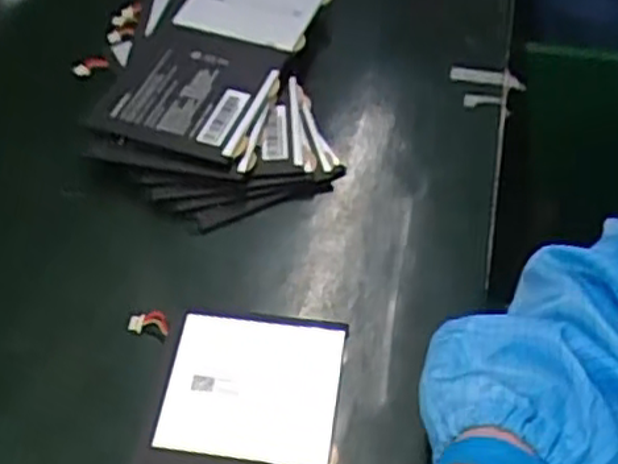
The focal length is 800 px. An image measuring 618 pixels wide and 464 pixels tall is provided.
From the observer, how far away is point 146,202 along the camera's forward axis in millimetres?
446

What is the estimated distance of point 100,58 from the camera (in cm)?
51.5

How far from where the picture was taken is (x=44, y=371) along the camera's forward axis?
0.389 m

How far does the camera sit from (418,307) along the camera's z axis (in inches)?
16.30

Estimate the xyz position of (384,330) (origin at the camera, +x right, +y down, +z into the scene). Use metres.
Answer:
(0.039, 0.050, 0.407)

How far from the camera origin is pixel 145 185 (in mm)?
445

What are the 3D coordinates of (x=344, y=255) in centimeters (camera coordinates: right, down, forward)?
(1.9, 1.3, 43.2)

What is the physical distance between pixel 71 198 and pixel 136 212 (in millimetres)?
37

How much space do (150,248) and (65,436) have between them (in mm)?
108

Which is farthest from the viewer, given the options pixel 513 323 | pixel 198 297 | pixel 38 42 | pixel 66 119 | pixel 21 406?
pixel 38 42

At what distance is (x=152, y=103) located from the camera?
1.493ft

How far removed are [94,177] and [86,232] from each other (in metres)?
0.034

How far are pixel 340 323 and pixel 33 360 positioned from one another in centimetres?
15.2

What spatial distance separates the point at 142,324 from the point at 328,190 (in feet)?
0.422

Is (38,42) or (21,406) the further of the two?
(38,42)

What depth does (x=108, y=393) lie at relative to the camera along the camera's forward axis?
15.13 inches

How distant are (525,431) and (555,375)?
0.032m

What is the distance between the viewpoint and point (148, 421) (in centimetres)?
37.5

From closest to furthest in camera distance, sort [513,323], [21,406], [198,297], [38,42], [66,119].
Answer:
[513,323] → [21,406] → [198,297] → [66,119] → [38,42]

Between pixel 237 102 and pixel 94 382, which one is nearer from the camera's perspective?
pixel 94 382

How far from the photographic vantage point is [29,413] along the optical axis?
1.223 feet

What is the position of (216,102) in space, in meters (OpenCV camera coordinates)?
(-0.053, -0.074, 0.460)

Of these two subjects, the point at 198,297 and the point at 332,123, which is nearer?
the point at 198,297
